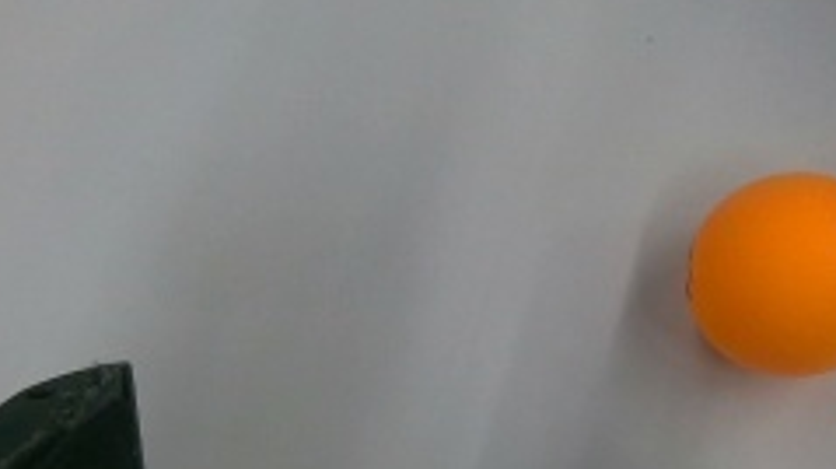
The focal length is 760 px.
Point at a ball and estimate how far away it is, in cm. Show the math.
Position in the image: (799, 274)
Edge pixels: (797, 173), (797, 376)
Apparent span = 376 - 173 = 203 px
Actual span ≈ 3.8 cm
Distance = focal length * actual span / apparent span = 760 * 3.8 / 203 = 14.2 cm
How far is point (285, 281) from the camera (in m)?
0.191
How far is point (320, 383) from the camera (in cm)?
18.3
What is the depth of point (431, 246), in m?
0.187
